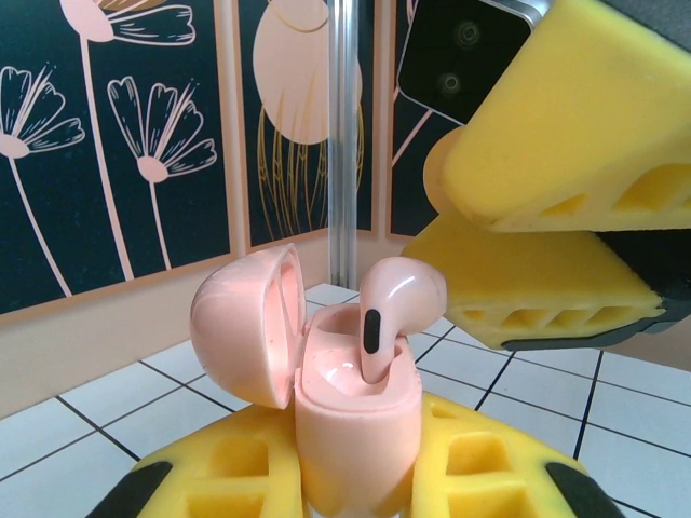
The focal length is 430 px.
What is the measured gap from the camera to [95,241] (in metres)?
0.495

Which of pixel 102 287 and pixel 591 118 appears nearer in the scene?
pixel 591 118

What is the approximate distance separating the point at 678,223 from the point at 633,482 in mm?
399

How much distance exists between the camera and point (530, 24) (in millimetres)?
135

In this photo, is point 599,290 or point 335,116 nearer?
point 599,290

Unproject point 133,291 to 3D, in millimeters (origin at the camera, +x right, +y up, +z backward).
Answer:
(-269, -39, -543)

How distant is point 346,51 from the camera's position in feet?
2.547

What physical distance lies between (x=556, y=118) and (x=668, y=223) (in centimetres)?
3.0

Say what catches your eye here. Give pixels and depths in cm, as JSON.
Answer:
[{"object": "pink earbud", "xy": [391, 313], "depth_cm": 7.9}, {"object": "open charging case", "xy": [351, 421], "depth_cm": 6.6}]

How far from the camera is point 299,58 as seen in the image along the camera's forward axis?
2.370 ft

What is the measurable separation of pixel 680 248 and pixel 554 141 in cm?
7.4

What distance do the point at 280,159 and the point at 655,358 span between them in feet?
2.136

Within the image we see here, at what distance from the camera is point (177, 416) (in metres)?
0.451

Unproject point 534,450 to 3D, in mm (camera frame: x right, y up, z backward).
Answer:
(33, -33, -73)

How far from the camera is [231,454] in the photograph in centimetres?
7.6

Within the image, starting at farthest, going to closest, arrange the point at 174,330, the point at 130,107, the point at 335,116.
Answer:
the point at 335,116 → the point at 174,330 → the point at 130,107

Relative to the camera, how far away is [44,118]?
1.426 feet

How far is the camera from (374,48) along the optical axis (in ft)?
2.514
